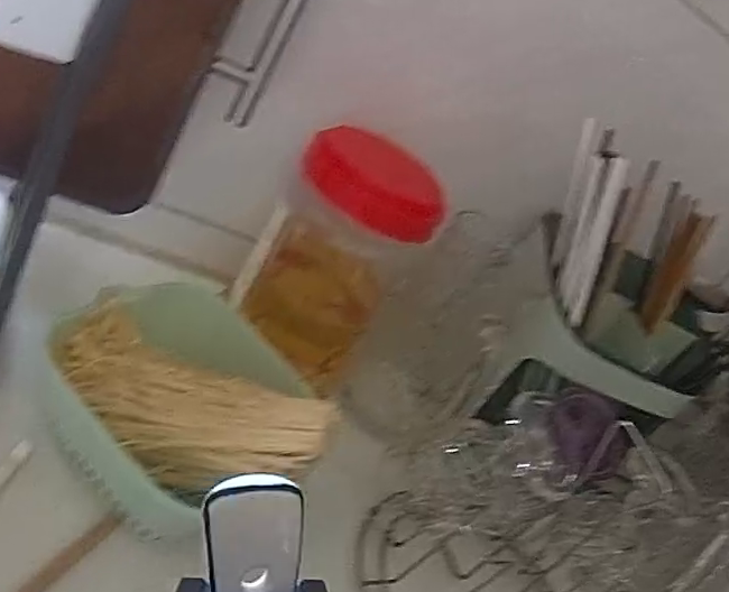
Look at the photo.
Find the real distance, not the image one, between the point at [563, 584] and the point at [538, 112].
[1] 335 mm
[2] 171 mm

1

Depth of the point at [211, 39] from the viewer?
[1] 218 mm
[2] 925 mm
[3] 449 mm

3

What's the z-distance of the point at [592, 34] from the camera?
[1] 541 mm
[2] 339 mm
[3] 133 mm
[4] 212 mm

1

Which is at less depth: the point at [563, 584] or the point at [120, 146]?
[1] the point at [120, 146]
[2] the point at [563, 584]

1

